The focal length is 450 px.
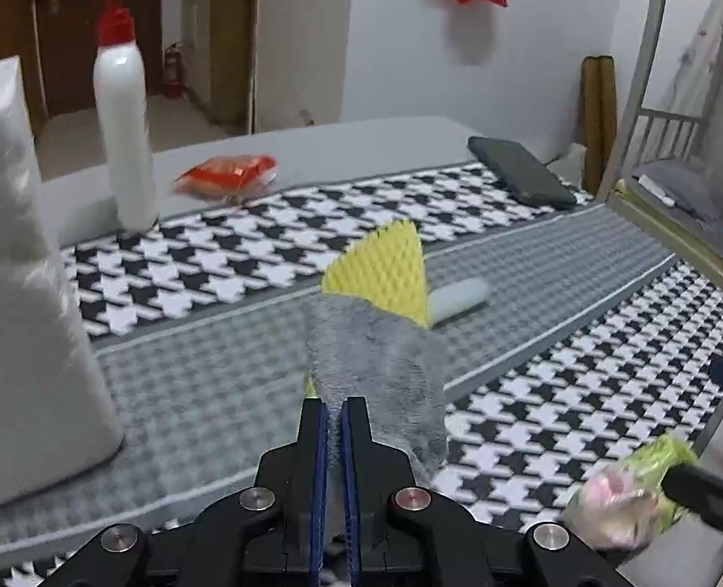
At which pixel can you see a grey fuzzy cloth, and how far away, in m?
[379,363], 0.128 m

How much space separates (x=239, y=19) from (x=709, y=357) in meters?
2.749

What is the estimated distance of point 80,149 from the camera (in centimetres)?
224.1

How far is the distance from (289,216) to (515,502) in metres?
0.267

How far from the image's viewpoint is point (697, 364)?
0.875 ft

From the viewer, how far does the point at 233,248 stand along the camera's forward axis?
12.27 inches

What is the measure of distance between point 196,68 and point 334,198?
3014mm

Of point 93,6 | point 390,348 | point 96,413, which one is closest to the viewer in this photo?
point 390,348

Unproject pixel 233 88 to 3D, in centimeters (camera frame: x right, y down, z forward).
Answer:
(-77.6, -127.7, 248.8)

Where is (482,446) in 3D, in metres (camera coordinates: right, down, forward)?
(0.061, 0.075, 0.207)

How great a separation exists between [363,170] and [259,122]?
1750 mm

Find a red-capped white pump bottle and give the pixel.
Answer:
(122, 110)

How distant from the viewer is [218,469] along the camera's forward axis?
181 mm

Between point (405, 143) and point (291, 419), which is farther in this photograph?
point (405, 143)

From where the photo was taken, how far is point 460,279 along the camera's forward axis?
311mm

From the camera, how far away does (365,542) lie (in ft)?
0.224

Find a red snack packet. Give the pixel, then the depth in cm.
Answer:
[226, 175], 35.7 cm

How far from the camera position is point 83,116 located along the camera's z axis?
275.0 centimetres

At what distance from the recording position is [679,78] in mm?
1579
